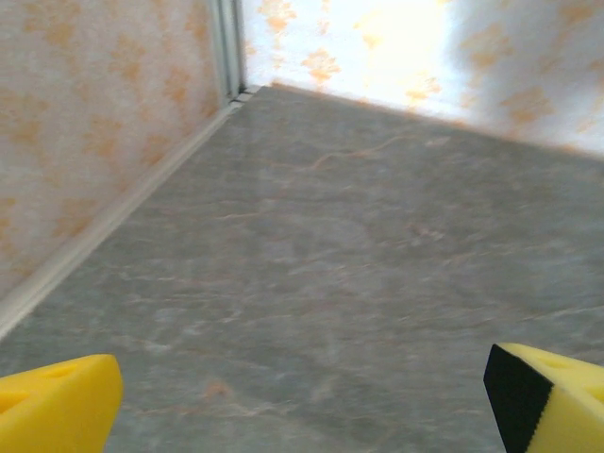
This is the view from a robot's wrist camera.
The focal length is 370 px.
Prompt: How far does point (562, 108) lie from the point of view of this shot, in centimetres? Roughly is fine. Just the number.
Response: 46

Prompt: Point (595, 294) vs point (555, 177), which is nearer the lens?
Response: point (595, 294)

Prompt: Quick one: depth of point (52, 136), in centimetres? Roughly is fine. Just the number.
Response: 36

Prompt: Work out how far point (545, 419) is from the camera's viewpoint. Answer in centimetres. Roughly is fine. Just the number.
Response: 7

